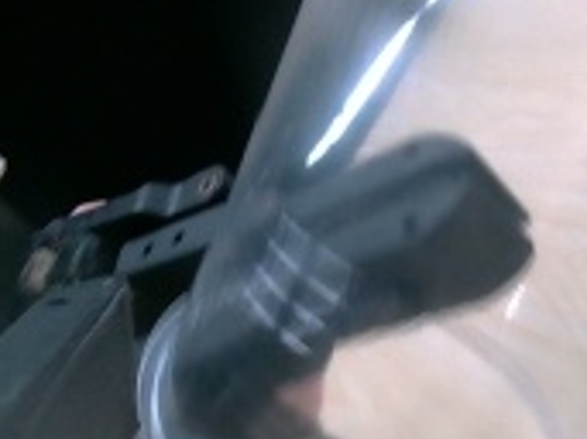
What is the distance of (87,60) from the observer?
609 millimetres

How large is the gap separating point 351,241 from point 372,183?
0.011 meters

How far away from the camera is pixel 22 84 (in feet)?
1.964

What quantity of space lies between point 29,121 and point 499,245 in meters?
0.545

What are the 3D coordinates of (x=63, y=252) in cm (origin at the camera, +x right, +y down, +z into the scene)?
(-5.6, 0.8, 18.7)

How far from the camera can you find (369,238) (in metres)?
0.121

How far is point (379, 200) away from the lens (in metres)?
0.123

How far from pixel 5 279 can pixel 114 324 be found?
0.093 metres

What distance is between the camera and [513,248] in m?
0.121

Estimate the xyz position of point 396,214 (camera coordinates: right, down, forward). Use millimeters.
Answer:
(17, -1, 119)

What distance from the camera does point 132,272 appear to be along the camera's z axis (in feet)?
0.566

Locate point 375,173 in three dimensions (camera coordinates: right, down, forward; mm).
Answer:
(14, -8, 127)

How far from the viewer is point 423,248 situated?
0.384 ft

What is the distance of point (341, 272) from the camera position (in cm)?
12.4

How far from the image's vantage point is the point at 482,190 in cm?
11.5
